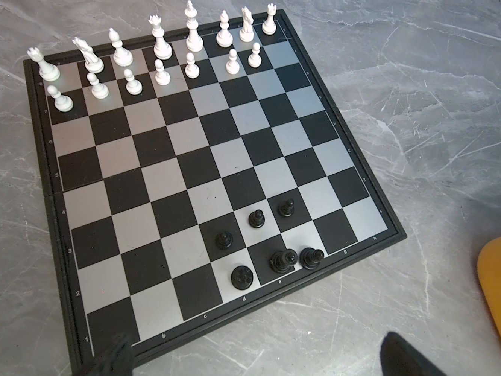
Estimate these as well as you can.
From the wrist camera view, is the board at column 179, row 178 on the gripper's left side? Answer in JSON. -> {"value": true}
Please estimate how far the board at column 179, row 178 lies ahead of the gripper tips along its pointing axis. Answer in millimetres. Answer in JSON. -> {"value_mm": 176}
